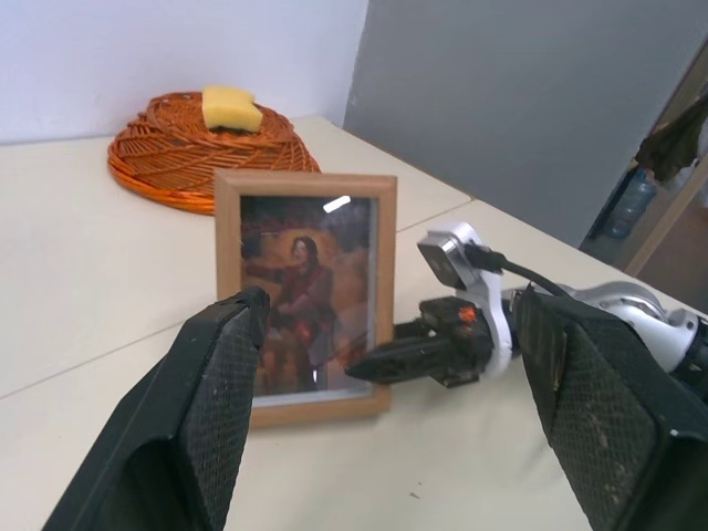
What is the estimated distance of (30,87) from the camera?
0.538m

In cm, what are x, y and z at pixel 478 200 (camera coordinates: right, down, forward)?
(21.9, -12.1, 76.3)

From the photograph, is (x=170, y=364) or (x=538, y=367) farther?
(x=538, y=367)

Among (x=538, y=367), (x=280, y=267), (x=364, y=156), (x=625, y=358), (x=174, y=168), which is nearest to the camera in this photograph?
(x=625, y=358)

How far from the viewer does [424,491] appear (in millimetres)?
288

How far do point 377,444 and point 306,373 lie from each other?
74 mm

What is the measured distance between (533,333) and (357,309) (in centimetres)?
20.4

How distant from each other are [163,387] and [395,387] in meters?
0.306

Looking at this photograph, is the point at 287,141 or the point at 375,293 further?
the point at 287,141

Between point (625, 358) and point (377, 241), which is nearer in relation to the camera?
point (625, 358)

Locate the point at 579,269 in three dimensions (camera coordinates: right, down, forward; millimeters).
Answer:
(328, 0, 629)

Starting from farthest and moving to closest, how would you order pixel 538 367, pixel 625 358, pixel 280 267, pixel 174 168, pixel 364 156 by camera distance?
pixel 364 156
pixel 174 168
pixel 280 267
pixel 538 367
pixel 625 358

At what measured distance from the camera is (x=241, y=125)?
557mm

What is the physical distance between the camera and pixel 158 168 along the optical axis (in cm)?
52.0

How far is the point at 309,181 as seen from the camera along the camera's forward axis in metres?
0.265

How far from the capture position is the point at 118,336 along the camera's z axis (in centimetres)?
34.1

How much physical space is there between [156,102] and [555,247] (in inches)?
24.48

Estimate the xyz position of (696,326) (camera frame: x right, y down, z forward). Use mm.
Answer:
(238, 40, 297)

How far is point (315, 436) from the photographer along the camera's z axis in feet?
0.996

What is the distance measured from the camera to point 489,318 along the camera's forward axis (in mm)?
298

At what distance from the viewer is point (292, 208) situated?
26.8 centimetres

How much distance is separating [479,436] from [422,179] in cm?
53.8

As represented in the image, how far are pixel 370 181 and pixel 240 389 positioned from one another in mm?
212
